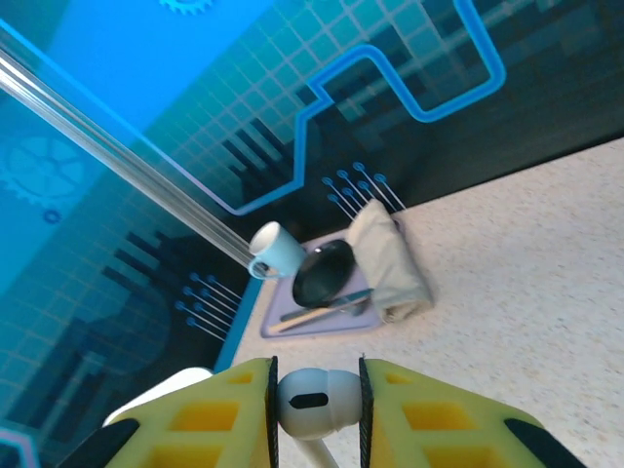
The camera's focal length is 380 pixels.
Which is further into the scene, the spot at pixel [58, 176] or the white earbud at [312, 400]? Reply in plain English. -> The spot at pixel [58, 176] is the farther one.
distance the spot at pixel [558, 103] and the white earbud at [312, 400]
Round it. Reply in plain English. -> Around 56 centimetres, point to point.
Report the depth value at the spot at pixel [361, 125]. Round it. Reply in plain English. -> 60 centimetres or so.
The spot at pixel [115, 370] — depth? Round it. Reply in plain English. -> Roughly 70 centimetres from the viewpoint.
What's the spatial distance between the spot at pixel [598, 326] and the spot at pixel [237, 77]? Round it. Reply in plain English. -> roughly 57 centimetres
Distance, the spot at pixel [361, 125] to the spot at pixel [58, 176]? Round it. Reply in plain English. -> Around 57 centimetres.
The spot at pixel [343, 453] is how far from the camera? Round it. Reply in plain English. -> The depth is 49 centimetres.
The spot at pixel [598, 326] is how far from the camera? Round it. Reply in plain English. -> Close to 39 centimetres.
